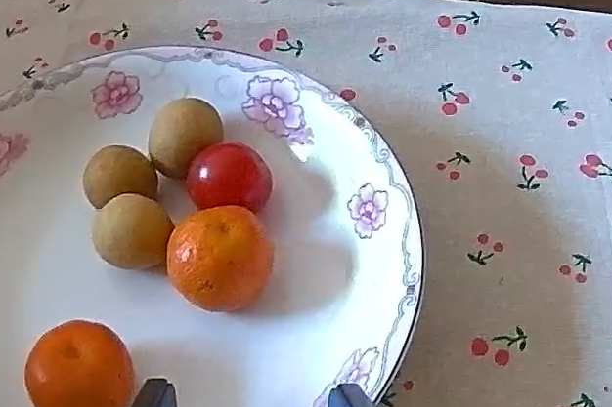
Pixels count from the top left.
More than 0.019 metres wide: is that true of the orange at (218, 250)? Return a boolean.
True
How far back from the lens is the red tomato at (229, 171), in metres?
About 0.24 metres
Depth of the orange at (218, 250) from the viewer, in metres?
About 0.22 metres
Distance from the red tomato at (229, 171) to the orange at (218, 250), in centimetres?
About 3 centimetres
